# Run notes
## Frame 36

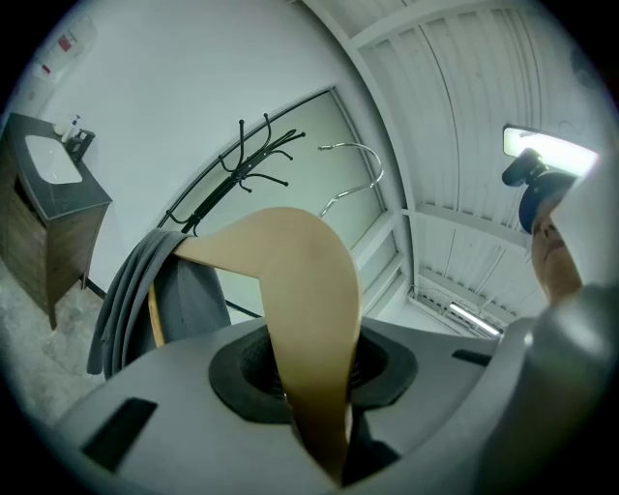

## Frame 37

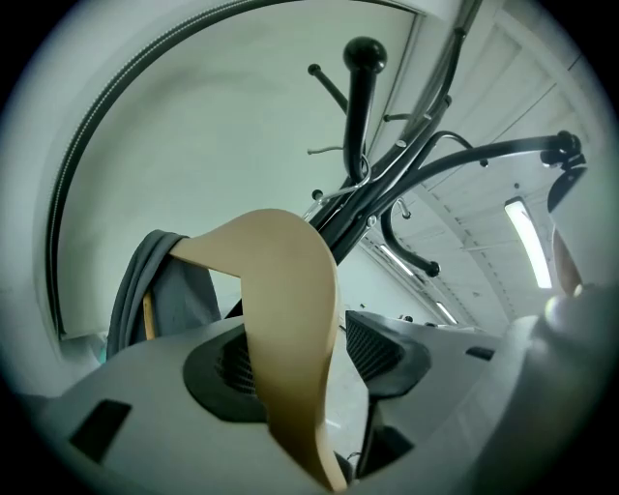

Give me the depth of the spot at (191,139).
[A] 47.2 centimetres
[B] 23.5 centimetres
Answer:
B
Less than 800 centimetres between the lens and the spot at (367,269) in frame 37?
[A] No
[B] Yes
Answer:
B
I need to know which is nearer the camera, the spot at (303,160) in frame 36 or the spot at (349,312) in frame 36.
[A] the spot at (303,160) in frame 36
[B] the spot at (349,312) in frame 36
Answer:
B
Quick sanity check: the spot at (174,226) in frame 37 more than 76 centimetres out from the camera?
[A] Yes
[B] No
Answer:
B
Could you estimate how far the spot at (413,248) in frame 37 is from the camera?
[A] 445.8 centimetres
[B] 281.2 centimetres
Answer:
B
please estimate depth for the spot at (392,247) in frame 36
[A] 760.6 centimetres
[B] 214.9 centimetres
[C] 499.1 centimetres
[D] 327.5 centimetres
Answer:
B
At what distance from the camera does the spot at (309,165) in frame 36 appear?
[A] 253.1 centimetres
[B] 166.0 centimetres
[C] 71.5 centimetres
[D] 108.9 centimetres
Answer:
D
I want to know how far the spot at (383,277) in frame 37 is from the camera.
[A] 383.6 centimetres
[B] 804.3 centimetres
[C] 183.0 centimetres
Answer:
A
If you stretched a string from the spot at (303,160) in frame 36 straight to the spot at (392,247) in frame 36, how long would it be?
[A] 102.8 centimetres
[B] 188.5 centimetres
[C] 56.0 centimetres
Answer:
B
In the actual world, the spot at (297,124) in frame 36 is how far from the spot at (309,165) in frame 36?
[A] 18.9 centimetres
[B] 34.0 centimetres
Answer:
B
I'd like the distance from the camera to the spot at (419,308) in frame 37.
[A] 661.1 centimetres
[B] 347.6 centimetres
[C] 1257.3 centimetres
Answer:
B
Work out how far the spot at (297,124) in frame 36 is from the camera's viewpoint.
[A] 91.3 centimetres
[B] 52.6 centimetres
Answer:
A
